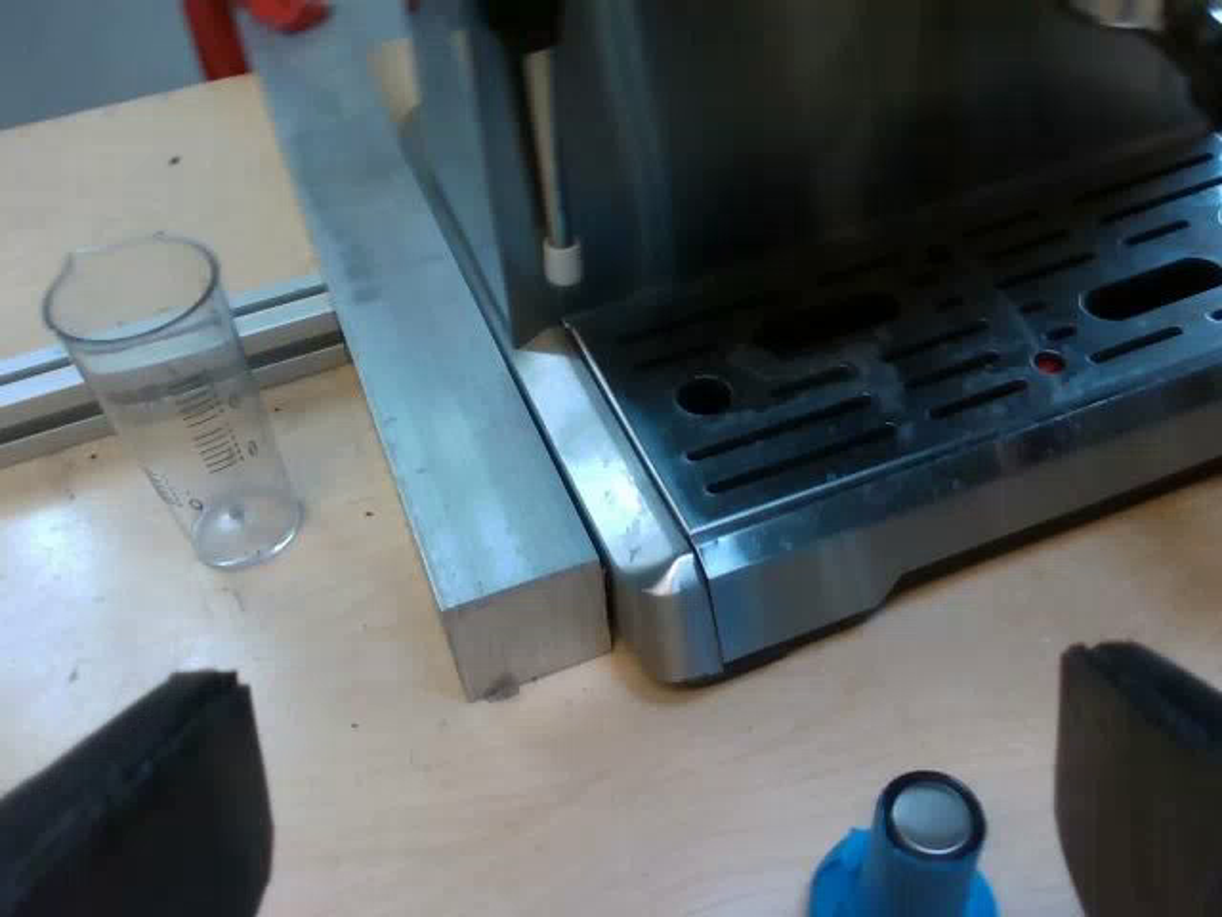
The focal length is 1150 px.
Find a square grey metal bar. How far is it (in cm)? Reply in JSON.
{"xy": [459, 478], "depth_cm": 38.2}
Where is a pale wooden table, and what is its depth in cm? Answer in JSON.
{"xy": [382, 803], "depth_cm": 36.2}
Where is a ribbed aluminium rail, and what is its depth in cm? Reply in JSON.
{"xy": [287, 333], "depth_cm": 48.0}
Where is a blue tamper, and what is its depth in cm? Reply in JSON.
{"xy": [907, 851], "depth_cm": 26.9}
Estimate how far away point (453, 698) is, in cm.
38.6
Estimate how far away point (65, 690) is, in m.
0.398
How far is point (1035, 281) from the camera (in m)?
0.421
